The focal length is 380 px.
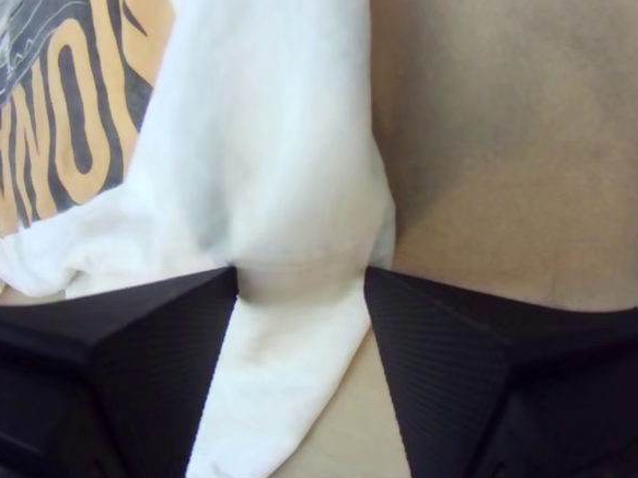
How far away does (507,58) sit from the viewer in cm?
8.6

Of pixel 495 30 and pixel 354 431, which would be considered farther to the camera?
pixel 354 431

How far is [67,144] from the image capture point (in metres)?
0.175

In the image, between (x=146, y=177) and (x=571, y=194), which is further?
(x=146, y=177)

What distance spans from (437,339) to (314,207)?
5.1cm

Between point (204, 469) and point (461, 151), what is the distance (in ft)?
0.724

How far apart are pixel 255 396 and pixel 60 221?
0.147 m

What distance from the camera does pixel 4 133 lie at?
21.5cm

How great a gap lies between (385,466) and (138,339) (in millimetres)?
144

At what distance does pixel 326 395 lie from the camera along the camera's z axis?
14.3 cm

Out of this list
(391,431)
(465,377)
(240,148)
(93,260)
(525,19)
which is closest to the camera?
(465,377)

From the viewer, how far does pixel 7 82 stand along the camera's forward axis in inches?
7.83

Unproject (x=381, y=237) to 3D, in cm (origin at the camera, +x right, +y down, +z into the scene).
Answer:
(1.8, 0.0, 10.9)

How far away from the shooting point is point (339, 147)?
96 millimetres

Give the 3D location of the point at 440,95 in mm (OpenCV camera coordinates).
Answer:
(35, -39, 97)

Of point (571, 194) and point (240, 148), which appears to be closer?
point (571, 194)

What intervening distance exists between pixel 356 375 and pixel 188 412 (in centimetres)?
7.5

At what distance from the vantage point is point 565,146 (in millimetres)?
87

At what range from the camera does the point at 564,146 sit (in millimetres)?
87

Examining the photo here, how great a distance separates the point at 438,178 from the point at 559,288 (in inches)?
2.09

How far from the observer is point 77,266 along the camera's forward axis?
17.3 centimetres

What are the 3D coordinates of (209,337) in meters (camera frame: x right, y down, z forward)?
(-0.028, 0.026, 0.092)

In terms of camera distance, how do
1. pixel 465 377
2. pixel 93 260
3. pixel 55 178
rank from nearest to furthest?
1. pixel 465 377
2. pixel 93 260
3. pixel 55 178
